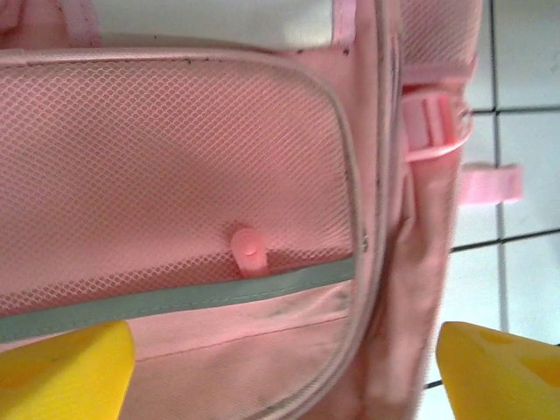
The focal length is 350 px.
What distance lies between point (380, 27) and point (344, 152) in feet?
0.211

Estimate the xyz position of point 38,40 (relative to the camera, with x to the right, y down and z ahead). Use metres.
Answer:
(-0.092, -0.066, 0.131)

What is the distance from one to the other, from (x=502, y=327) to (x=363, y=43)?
0.251 m

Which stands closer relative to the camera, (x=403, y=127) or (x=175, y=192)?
(x=175, y=192)

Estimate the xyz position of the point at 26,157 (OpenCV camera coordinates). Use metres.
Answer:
(-0.089, -0.019, 0.121)

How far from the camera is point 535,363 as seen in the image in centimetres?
6.9

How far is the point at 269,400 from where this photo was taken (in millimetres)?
140

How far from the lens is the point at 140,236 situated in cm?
13.2

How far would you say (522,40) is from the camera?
10.40 inches

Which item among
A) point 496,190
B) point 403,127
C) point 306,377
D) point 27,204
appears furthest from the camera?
point 496,190

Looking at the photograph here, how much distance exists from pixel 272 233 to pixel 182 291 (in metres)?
0.043

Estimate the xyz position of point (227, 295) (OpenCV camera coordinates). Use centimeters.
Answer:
(-2.0, 3.3, 13.8)

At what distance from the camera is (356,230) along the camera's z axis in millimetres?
155

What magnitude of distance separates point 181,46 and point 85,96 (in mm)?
42

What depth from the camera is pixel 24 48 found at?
0.431 ft

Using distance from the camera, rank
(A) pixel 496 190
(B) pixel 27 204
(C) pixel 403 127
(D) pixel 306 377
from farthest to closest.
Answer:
(A) pixel 496 190 > (C) pixel 403 127 > (D) pixel 306 377 > (B) pixel 27 204

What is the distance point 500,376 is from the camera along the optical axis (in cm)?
7.0

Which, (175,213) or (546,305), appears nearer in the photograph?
(175,213)

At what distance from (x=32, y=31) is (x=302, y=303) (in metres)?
0.150

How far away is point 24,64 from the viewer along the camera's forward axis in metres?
0.119

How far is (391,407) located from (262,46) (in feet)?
0.568

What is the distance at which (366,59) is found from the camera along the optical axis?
161 millimetres
